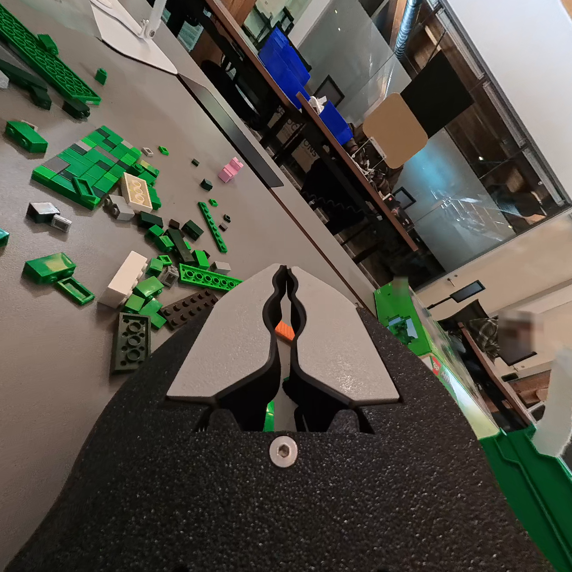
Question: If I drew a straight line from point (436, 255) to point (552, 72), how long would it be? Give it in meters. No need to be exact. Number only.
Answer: 2.2

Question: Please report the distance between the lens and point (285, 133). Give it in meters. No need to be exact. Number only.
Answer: 3.4

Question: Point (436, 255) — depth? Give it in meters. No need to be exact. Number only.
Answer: 3.6

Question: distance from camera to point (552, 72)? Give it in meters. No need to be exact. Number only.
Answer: 2.5

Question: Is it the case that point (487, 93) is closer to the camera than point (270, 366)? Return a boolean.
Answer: false

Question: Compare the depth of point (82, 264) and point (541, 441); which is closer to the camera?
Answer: point (82, 264)

